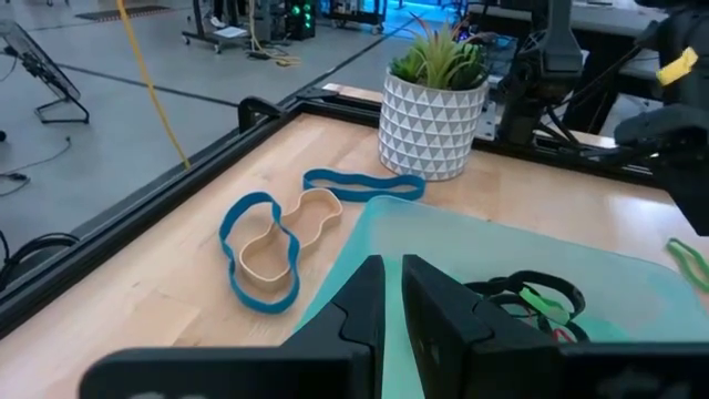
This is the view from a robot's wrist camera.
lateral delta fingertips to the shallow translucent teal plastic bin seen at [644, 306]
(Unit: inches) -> Right: 9 inches
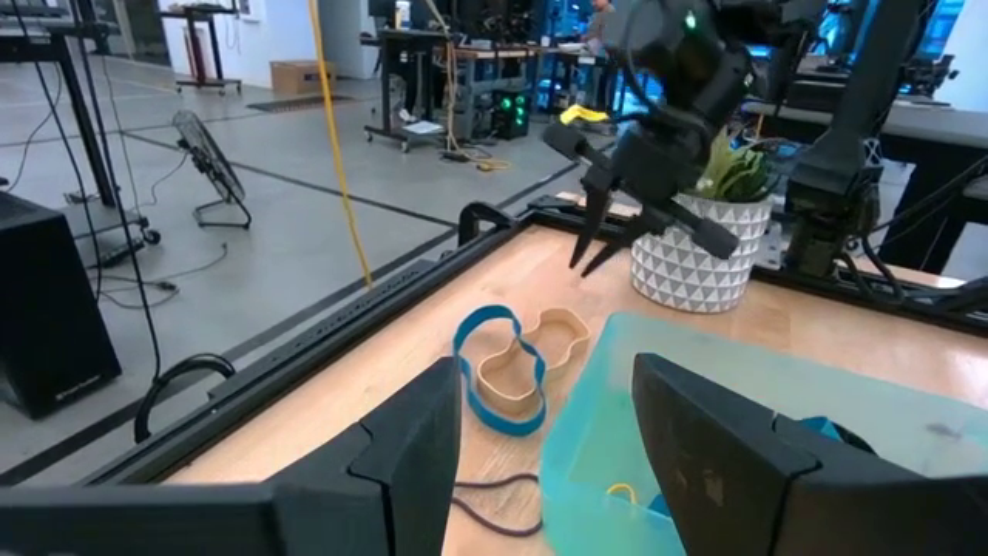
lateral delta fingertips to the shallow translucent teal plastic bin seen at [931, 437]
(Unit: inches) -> Right: 11 inches
